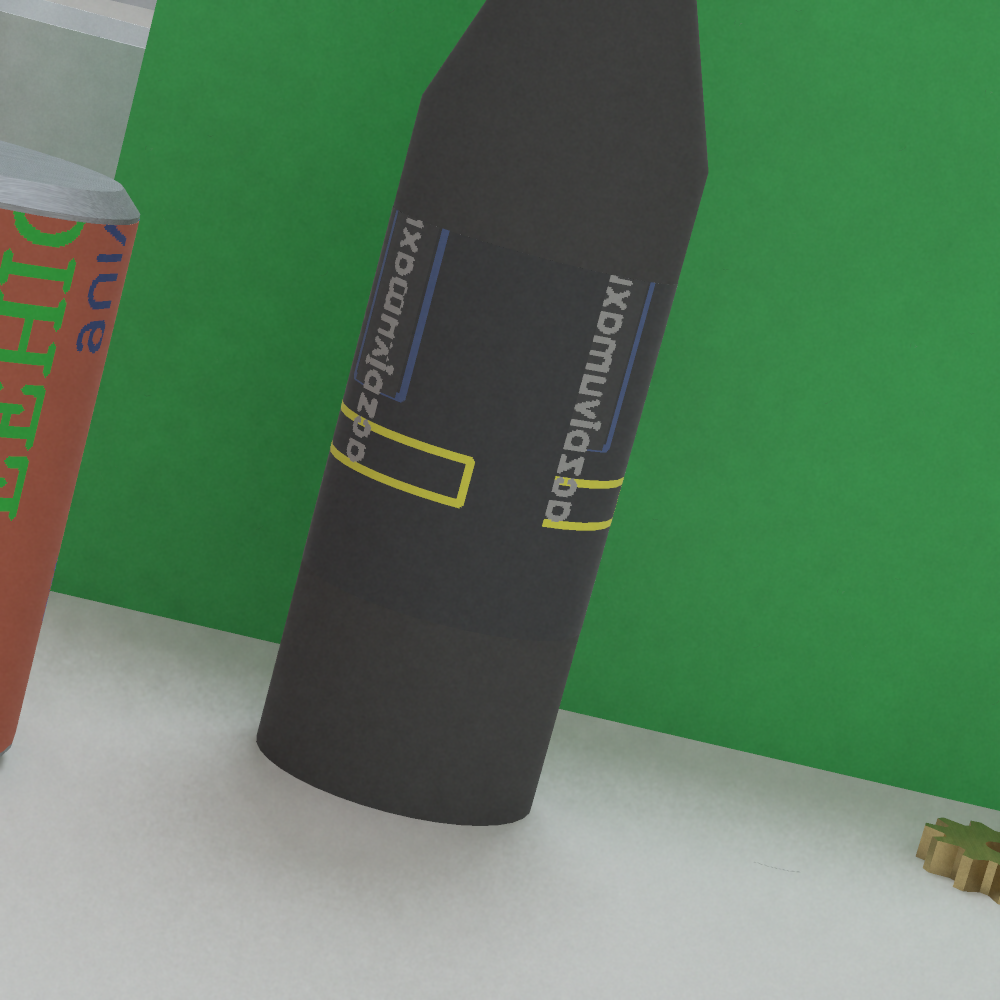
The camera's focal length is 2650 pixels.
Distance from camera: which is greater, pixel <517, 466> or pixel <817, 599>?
pixel <817, 599>
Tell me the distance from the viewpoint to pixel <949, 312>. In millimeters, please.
637 mm
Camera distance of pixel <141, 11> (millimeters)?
4762 mm
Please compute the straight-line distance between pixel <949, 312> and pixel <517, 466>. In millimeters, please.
163 mm
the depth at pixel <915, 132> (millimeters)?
627 mm
